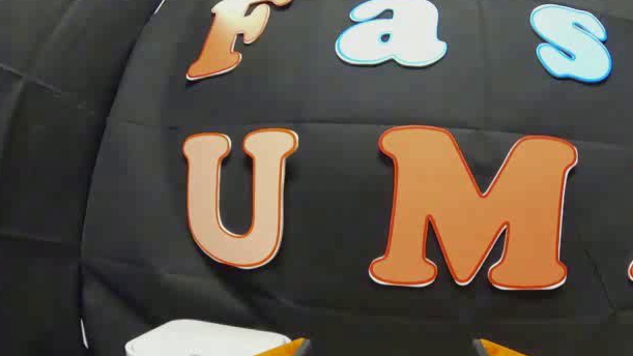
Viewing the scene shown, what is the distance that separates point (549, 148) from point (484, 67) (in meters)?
0.226

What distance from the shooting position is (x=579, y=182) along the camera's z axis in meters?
0.468

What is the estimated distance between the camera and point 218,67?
0.825m

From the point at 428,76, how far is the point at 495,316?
55.1 centimetres

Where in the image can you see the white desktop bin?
(191, 354)

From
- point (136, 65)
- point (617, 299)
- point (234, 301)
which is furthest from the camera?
point (136, 65)

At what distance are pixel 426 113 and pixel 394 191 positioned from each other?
0.595ft

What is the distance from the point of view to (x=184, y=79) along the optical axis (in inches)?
34.04

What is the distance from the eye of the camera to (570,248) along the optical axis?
1.508 feet

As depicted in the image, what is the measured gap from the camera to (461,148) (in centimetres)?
55.0

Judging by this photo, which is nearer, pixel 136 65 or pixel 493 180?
pixel 493 180

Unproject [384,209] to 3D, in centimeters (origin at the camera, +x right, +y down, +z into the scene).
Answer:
(12.3, 6.5, 58.6)

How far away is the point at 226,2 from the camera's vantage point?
0.885 meters

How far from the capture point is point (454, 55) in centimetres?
59.3

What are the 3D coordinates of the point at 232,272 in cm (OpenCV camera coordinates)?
(-19.7, 23.6, 70.6)

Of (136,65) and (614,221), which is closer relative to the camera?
(614,221)

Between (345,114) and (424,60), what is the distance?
208mm

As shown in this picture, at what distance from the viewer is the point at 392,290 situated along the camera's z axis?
562 millimetres
